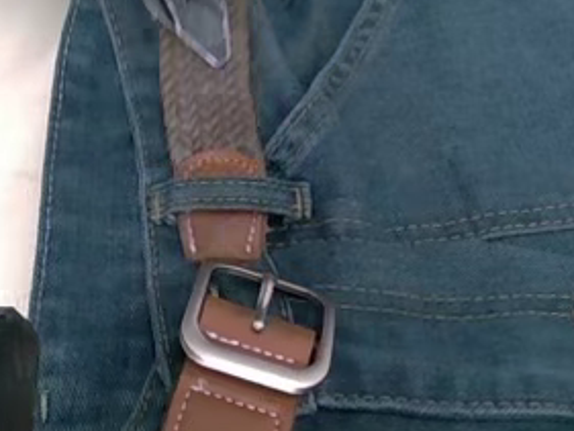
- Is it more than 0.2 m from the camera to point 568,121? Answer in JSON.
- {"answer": true}
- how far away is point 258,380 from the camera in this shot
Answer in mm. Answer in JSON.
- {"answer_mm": 189}
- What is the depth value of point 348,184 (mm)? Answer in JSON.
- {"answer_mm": 263}
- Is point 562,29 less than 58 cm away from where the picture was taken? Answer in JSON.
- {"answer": true}
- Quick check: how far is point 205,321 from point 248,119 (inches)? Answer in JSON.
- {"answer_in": 3.1}
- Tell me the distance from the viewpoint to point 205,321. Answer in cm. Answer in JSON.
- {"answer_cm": 19.4}
